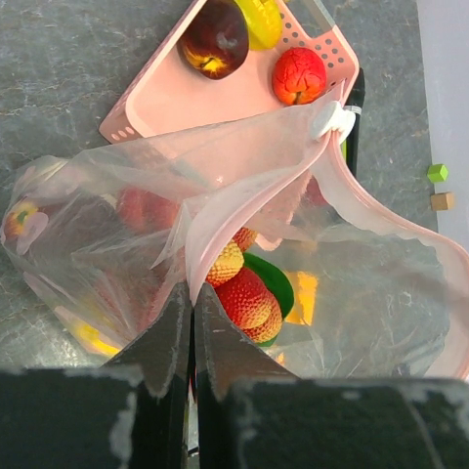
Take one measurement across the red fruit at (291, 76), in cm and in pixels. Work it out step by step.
Real span ~ 6.7 cm
Opposite edges: (272, 78), (326, 73)
Span in pixels = sqrt((326 - 272)**2 + (78 - 73)**2) = 54 px
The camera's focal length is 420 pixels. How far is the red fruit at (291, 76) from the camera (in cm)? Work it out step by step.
Depth = focal length * real span / span in pixels = 420 * 6.7 / 54 = 52.1 cm
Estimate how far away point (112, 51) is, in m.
0.426
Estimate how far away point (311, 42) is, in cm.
52.9
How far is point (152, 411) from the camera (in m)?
0.043
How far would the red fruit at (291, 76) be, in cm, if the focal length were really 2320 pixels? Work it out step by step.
Depth = focal length * real span / span in pixels = 2320 * 6.7 / 54 = 287.9 cm
